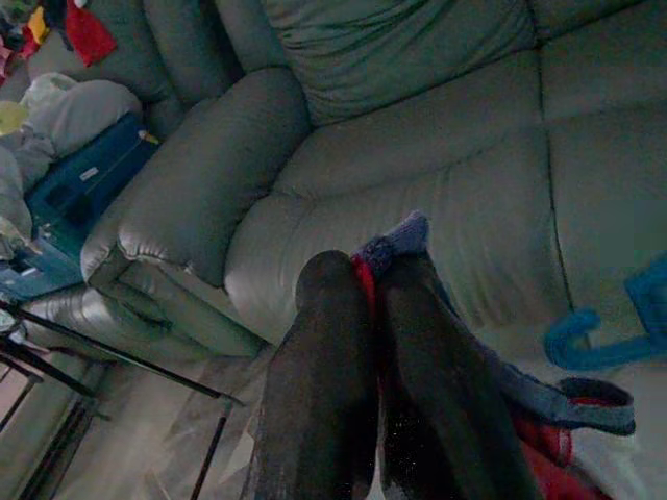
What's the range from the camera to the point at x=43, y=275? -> 1019 mm.
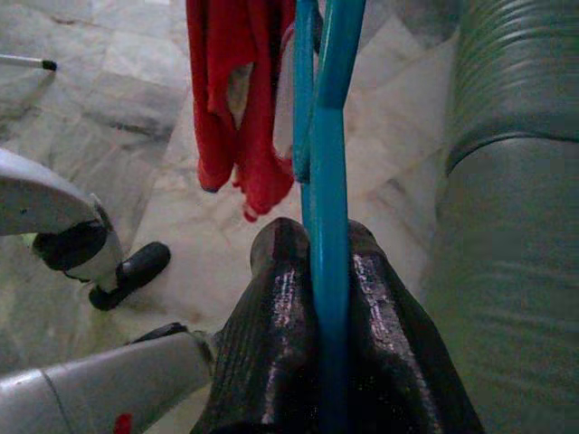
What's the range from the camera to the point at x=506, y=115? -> 407 mm.
